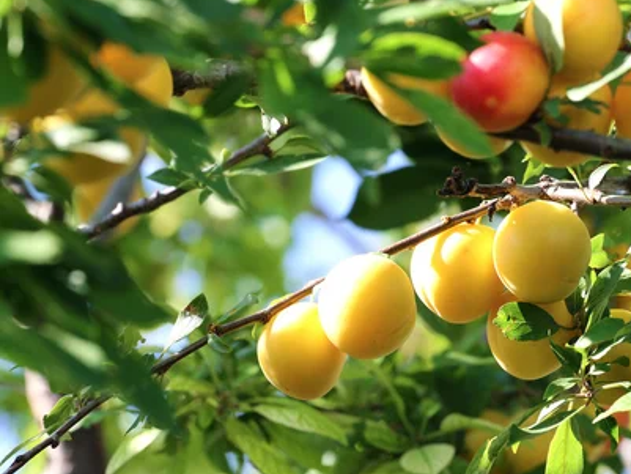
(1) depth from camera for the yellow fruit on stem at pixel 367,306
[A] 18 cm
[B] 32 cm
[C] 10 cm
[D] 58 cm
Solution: D
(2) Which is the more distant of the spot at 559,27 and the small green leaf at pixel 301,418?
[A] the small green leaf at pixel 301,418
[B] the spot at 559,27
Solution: A
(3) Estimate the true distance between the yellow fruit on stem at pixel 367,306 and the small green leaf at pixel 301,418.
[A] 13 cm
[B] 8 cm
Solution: A
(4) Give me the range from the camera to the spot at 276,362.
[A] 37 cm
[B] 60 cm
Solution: B
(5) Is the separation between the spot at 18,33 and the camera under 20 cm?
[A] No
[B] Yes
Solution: A
